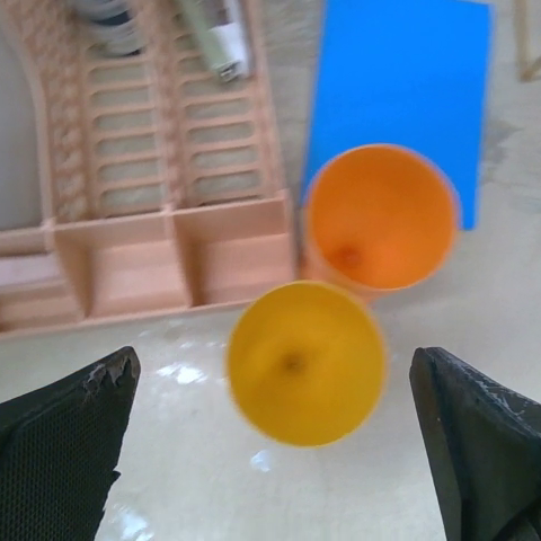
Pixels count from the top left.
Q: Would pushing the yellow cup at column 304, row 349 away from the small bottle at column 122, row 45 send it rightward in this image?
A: Yes.
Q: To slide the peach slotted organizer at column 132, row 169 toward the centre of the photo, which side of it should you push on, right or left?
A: Left.
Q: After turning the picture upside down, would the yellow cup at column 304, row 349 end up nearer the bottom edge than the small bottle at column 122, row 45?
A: No.
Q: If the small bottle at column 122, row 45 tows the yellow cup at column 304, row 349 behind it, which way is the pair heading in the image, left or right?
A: Left.
